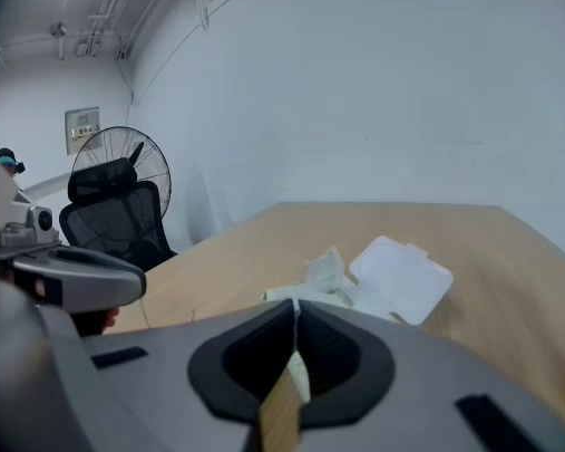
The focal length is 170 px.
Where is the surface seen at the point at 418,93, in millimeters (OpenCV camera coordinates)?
(467, -473, 380)

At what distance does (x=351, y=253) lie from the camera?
316 millimetres

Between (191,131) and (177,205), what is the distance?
821mm

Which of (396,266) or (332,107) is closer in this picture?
(396,266)

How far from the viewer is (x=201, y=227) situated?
148.4 centimetres

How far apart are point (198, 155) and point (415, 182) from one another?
1.328 metres

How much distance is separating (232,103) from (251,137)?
0.826ft

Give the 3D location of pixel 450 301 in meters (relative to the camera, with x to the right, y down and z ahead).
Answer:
(0.221, 0.106, 0.150)

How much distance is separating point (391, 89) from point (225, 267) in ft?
2.559

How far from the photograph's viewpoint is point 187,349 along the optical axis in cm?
5.3

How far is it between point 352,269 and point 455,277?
0.652 ft

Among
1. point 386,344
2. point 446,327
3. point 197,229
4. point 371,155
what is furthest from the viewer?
point 197,229

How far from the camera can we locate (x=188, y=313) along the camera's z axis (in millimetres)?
243

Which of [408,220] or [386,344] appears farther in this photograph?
[408,220]

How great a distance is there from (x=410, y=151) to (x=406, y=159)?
3.4 cm

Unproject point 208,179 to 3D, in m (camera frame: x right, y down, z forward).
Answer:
(-0.537, -0.334, 1.161)

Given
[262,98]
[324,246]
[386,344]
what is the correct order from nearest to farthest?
[386,344] < [324,246] < [262,98]

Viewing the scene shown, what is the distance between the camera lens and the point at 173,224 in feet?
6.095

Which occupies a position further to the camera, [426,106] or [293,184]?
[293,184]

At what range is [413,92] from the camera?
15.24 inches

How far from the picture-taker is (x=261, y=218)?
0.653 m

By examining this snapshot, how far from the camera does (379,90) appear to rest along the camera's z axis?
452mm

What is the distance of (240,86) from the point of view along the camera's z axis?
74.6 cm
